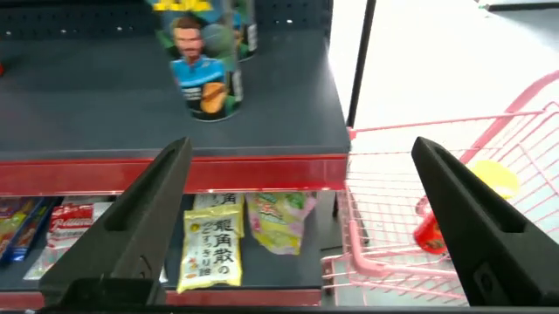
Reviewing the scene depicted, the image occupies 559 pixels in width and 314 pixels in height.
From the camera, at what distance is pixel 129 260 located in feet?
0.238

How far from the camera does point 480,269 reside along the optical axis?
8.0 centimetres

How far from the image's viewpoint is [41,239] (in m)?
0.644

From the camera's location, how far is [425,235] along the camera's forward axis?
507mm

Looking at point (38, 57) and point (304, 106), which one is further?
point (38, 57)

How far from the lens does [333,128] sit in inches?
11.24

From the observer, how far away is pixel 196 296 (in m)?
0.553

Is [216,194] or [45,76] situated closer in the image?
[45,76]

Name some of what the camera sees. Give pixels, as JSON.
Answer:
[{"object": "pink cart", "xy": [437, 124]}]

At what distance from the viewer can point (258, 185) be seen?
0.916 ft

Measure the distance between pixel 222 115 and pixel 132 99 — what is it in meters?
0.127

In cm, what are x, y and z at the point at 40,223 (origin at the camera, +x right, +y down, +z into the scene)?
(-54.5, 15.1, 65.7)

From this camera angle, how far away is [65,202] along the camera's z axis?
0.674 meters

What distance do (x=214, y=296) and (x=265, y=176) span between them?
1.290 feet

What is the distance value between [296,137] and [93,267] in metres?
0.226

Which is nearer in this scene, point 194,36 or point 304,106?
point 194,36

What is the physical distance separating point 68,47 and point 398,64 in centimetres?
192.7

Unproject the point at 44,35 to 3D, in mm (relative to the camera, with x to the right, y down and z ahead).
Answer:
(-386, -202, 474)
